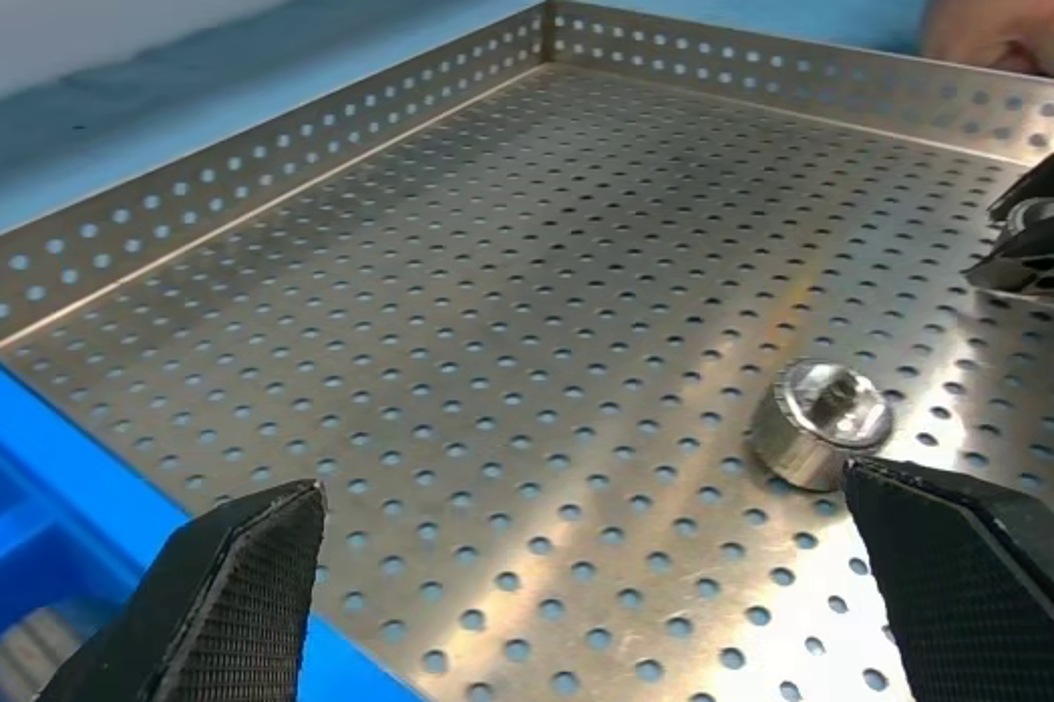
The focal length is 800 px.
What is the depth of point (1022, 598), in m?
0.07
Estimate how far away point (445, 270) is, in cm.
37.5
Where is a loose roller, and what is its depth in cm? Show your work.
Position in the image: (823, 425)
Endpoints: (769, 471), (864, 376)
Apparent size = √((864 − 769)² + (471 − 376)²) = 134 px
Physical size ≈ 4.6 cm
Depth = focal length × physical size ÷ apparent size = 800 × 4.6 ÷ 134 = 27.5 cm
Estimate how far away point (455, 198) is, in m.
0.43
